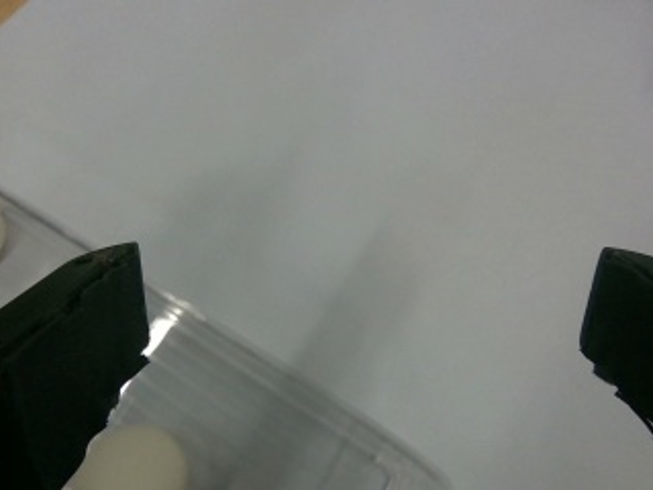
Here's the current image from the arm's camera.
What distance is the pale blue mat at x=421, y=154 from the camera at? 10.0 in or so.
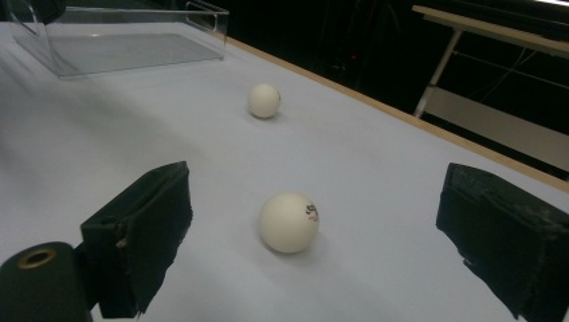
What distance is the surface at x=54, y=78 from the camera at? 13.2 in or so.
